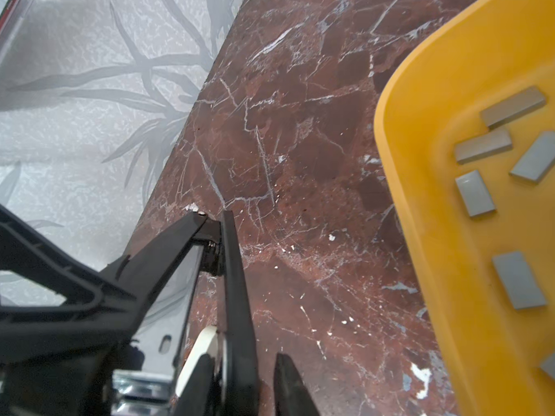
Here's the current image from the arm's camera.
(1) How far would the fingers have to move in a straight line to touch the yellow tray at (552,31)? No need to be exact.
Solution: roughly 23 cm
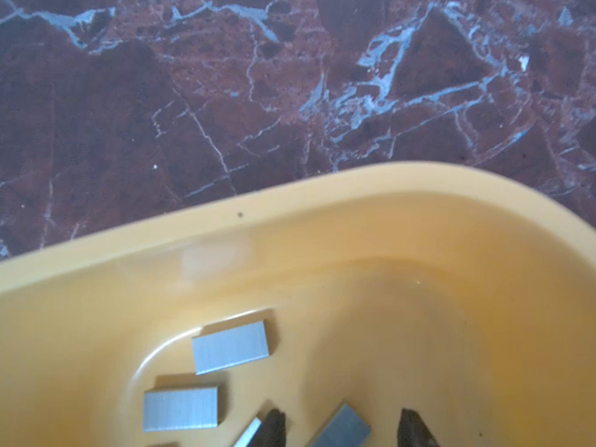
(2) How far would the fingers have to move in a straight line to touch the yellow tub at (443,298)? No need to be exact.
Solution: roughly 6 cm
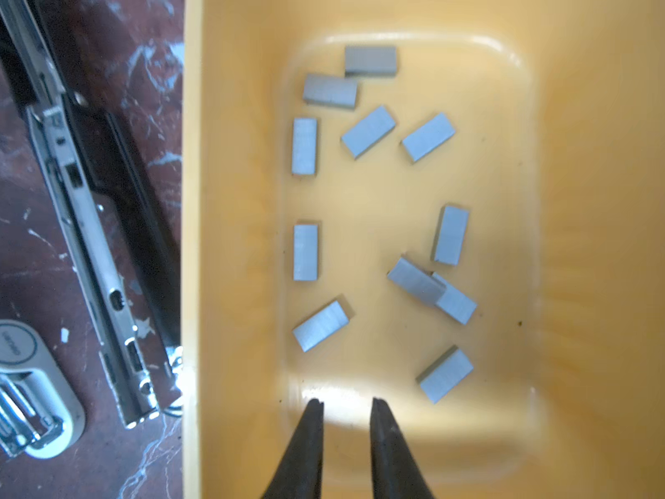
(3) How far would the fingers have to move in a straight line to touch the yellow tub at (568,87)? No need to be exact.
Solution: roughly 16 cm
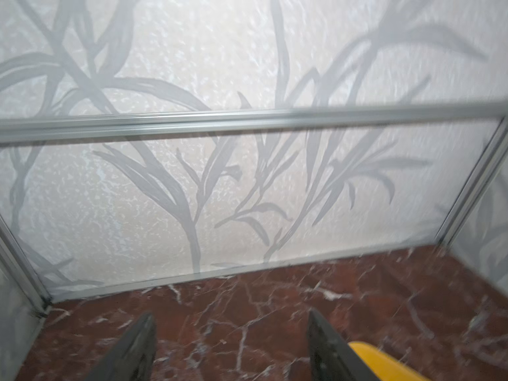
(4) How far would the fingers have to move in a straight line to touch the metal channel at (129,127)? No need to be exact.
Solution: roughly 38 cm
